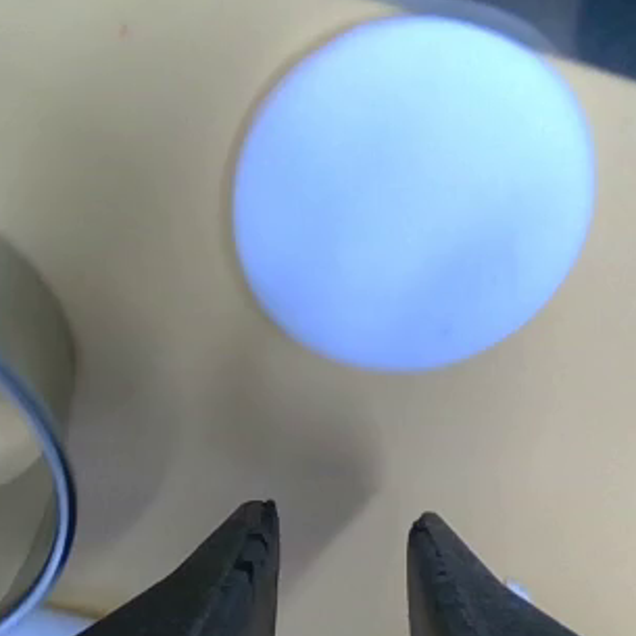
For the round white dumpling wrapper versus the yellow tray at 15,59 in the camera frame, the vertical direction is down.
Compared with the yellow tray at 15,59, the round white dumpling wrapper sits to the right in the photo.
